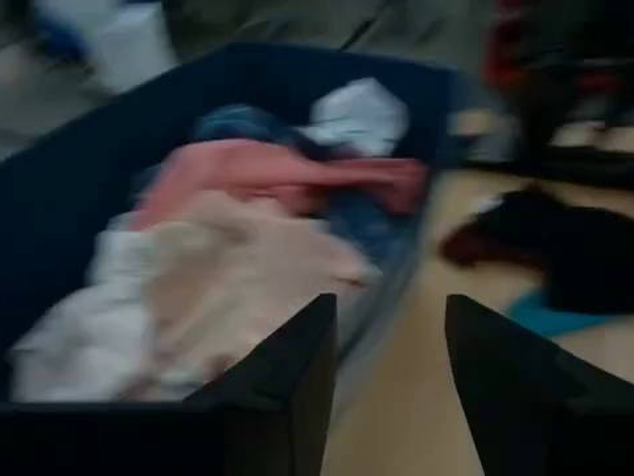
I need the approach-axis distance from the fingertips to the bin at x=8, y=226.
21.6 centimeters

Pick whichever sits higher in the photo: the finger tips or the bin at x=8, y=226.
the bin at x=8, y=226

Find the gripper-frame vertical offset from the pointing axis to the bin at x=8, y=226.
down 4.5 centimeters

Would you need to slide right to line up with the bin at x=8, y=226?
no

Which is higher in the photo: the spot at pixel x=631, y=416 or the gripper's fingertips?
the gripper's fingertips

